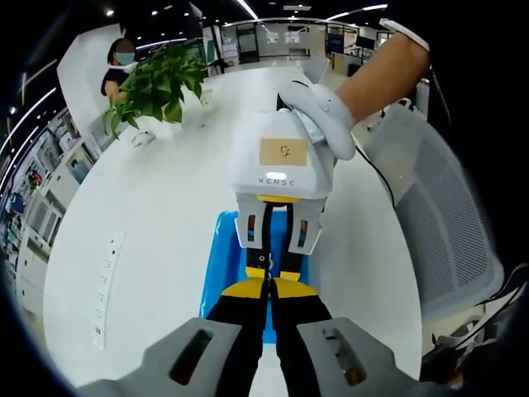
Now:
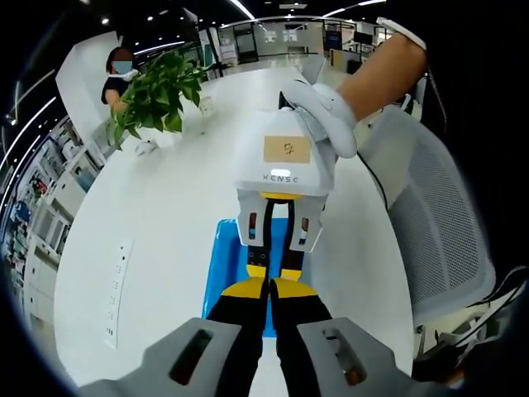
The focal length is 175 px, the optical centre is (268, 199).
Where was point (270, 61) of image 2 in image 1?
[271, 62]
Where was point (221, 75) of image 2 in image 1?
[222, 72]
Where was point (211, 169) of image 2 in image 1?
[210, 161]
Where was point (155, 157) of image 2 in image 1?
[153, 148]
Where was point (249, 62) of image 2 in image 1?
[250, 62]
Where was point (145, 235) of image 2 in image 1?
[138, 228]
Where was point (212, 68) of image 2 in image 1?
[213, 64]
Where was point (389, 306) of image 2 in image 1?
[397, 306]
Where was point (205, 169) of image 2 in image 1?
[204, 161]
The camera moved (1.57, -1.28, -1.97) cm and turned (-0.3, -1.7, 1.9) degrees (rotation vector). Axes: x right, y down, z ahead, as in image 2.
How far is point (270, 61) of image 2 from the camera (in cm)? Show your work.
Match in image 1: (271, 62)
Lens distortion: too large to triangulate
Depth ≈ 424.3 cm
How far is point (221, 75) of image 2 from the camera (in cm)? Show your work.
Match in image 1: (222, 72)
Lens distortion: too large to triangulate
Depth ≈ 140.9 cm
